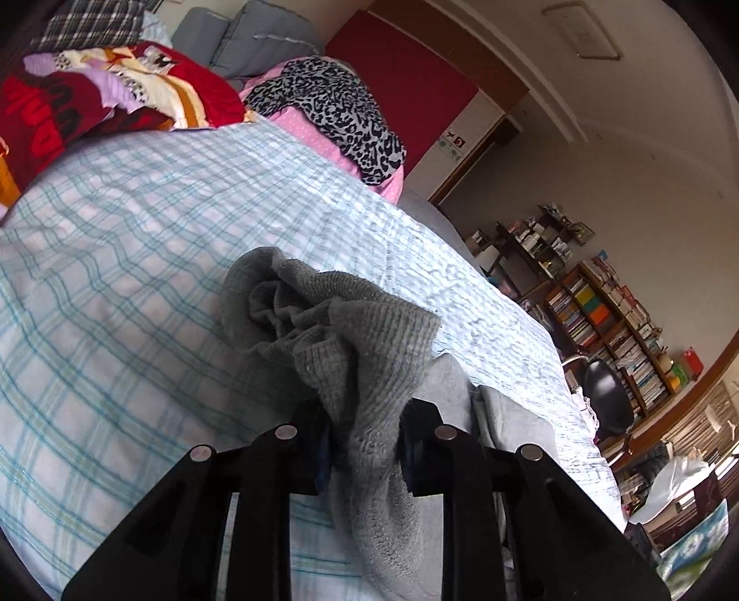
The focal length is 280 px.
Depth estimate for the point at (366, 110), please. I'd say 959 mm.
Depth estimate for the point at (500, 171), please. I'd say 4370 mm.
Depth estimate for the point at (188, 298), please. I'd say 188 mm.
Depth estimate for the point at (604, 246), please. I'd say 2227 mm.
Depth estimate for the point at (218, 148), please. I'd say 370 mm.
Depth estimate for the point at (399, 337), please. I'd say 84 mm.
